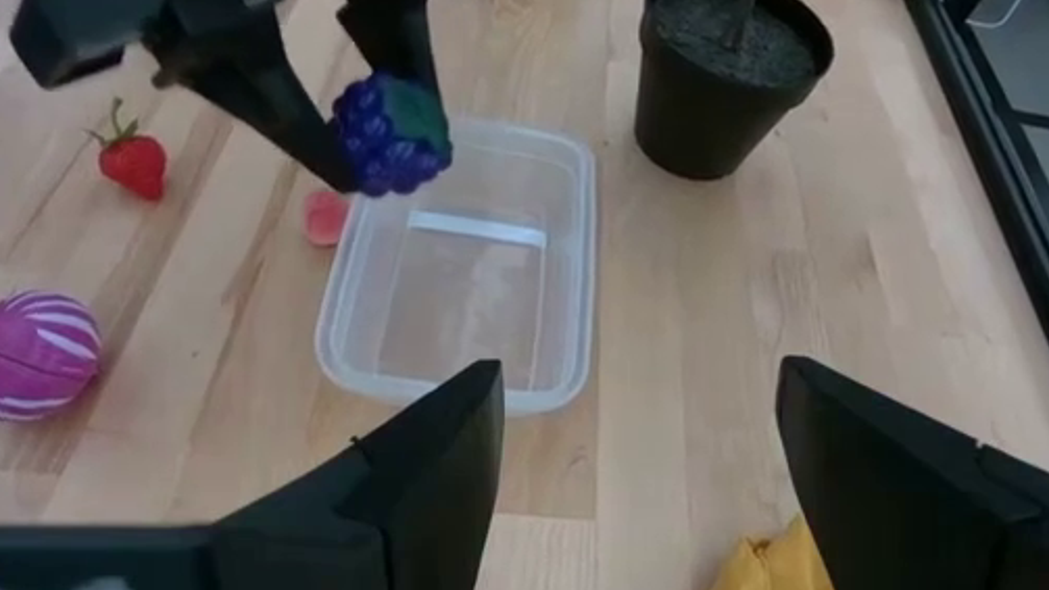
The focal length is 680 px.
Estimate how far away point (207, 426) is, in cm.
31.1
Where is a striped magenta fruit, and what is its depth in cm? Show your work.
Pixel: (26, 361)
Edge pixels: (28, 292), (28, 420)
Apparent size = 420 - 292 = 128 px
Physical size ≈ 5.3 cm
Distance from the camera = focal length × physical size / apparent size = 680 × 5.3 / 128 = 28.2 cm
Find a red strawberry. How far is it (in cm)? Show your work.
Pixel: (134, 159)
Edge pixels: (107, 175), (149, 138)
Apparent size = √((149 - 107)² + (175 - 138)²) = 56 px
Physical size ≈ 2.9 cm
Distance from the camera = focal length × physical size / apparent size = 680 × 2.9 / 56 = 35.2 cm
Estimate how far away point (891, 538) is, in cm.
7.4
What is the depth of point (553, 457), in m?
0.33
